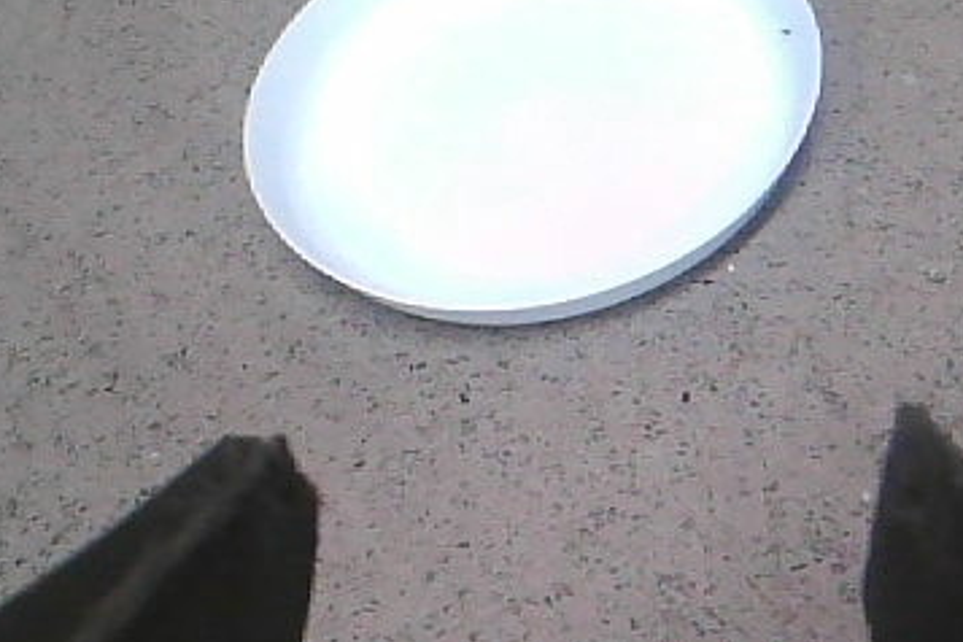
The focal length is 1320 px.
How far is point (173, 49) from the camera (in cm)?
48.1
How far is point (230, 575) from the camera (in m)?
0.099
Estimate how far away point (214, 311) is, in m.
0.398
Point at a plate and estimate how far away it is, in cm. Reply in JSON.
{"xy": [543, 98], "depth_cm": 43.0}
